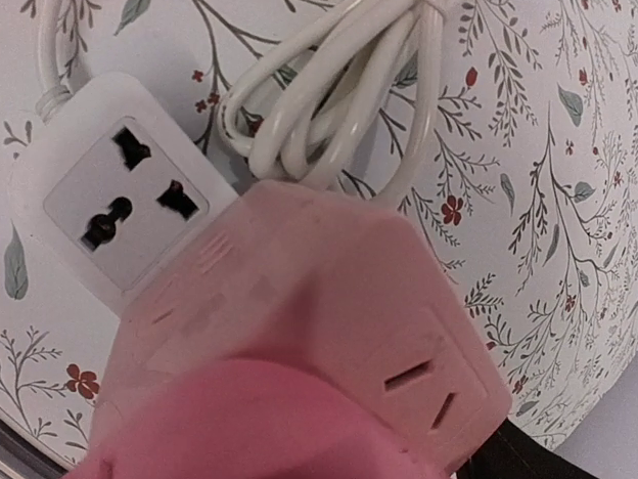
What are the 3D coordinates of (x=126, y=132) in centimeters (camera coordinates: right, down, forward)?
(-4.8, -2.7, 7.5)

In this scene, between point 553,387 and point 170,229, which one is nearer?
point 170,229

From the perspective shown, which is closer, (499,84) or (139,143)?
(139,143)

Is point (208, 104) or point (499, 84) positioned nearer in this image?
point (208, 104)

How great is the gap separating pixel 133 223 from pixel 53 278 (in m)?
0.06

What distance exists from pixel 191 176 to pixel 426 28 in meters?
0.08

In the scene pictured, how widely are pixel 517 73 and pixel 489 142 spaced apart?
1.68 inches

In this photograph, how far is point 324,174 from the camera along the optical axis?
0.335 ft

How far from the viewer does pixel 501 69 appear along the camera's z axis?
5.46 inches

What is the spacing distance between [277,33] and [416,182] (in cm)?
8.1

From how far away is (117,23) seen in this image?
3.46 inches

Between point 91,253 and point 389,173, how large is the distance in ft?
0.36

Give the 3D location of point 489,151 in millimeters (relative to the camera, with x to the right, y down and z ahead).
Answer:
(81, -42, 150)

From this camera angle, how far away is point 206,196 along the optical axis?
8.8 centimetres

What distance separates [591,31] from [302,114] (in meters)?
0.22

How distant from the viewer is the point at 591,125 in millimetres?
173

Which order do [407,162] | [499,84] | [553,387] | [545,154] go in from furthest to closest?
[553,387], [545,154], [499,84], [407,162]

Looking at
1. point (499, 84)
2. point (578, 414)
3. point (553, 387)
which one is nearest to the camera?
point (499, 84)

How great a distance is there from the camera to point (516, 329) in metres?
0.20

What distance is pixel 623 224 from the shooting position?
224mm

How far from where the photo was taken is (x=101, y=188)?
0.08m

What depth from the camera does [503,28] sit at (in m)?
0.13

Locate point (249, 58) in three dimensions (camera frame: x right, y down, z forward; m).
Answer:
(-0.024, -0.062, 0.107)
